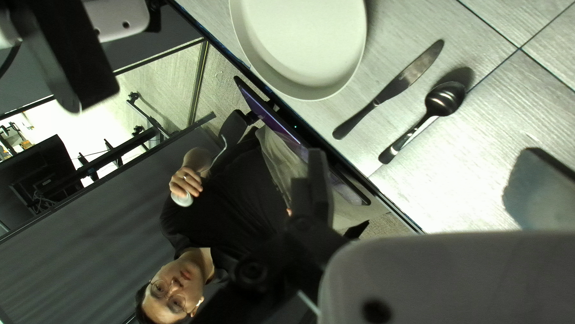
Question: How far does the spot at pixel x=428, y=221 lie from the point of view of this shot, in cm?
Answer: Maybe 55.3 cm.

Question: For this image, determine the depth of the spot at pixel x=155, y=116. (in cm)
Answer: Roughly 343.4 cm.

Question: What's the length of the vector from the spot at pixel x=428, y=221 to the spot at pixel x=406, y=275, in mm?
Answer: About 532 mm, straight-line.

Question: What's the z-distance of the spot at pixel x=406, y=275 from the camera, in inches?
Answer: The depth is 2.9 in.

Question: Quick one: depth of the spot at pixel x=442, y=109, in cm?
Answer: 40.9 cm or so.

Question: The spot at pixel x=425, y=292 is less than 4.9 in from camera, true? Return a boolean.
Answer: true

